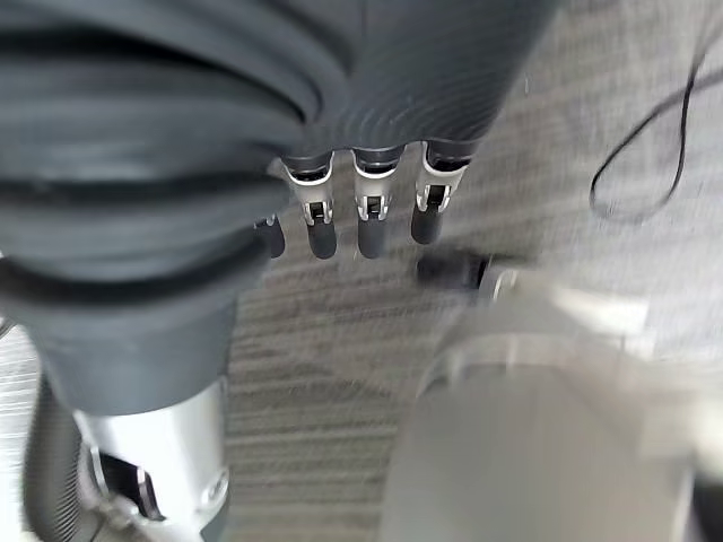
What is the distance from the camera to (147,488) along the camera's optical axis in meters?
0.065

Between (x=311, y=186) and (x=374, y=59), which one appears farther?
(x=311, y=186)

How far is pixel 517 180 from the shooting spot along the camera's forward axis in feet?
1.820

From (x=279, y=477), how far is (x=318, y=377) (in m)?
0.247

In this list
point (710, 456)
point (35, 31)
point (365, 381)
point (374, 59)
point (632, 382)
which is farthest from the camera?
point (365, 381)

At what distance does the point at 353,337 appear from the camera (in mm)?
660

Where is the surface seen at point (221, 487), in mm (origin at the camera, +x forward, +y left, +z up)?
(90, 31, -50)

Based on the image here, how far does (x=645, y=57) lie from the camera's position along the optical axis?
1.626ft

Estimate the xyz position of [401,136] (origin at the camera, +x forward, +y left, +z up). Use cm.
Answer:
(9.6, -1.5, 4.1)

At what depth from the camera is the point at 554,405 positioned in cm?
19.6

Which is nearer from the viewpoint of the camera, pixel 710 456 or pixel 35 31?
pixel 35 31

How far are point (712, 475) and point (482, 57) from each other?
207 millimetres

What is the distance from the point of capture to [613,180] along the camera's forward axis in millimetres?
530

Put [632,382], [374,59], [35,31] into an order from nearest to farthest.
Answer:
1. [35,31]
2. [374,59]
3. [632,382]

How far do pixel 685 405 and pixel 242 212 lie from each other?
0.765ft

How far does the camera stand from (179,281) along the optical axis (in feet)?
0.187

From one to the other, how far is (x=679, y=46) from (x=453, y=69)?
67.2 cm

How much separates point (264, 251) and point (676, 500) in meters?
0.191

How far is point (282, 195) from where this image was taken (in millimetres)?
72

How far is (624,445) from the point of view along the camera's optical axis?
6.54 inches

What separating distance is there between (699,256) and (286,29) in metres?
0.716

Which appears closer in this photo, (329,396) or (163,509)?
(163,509)

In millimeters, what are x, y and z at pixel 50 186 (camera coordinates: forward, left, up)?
(46, 38, 13)
